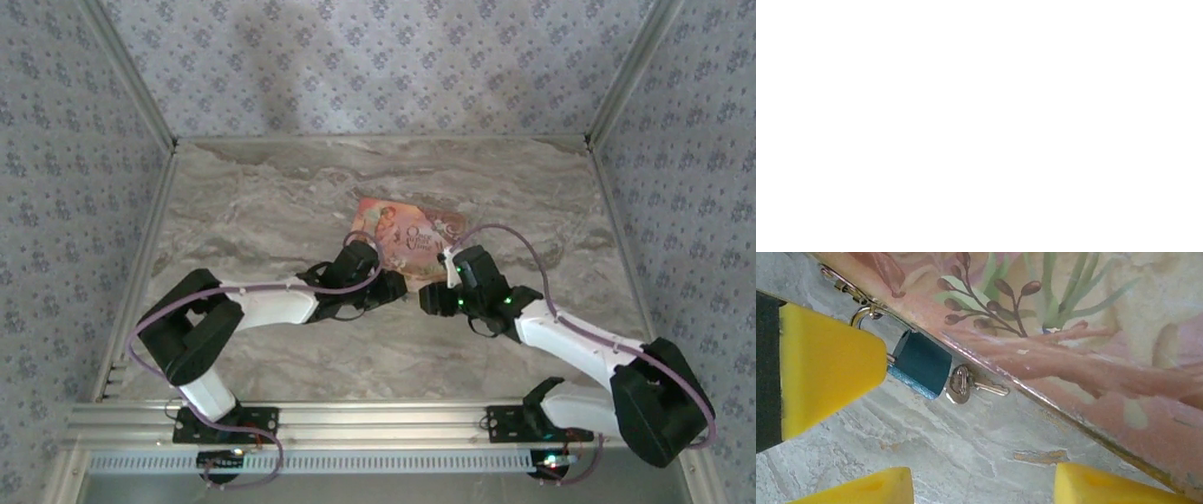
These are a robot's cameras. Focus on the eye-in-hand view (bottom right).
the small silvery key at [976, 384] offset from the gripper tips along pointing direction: 79 millimetres
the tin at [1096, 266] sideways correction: Right 24 millimetres
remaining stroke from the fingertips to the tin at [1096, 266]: 9 millimetres
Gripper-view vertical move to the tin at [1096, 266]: Up
